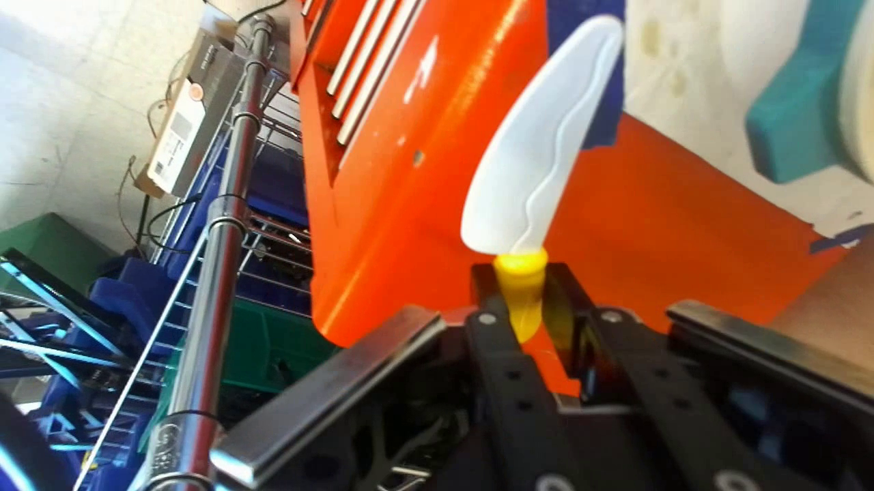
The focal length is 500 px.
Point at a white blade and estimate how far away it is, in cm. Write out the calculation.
Pixel: (520, 178)
Edge pixels: (504, 118), (580, 148)
Apparent size = √((580 - 504)² + (148 - 118)²) = 82 px
Physical size ≈ 2.3 cm
Depth = focal length × physical size / apparent size = 500 × 2.3 / 82 = 14.0 cm
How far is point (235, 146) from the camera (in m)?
0.485
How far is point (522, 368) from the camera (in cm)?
9.7
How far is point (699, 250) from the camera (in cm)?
24.6
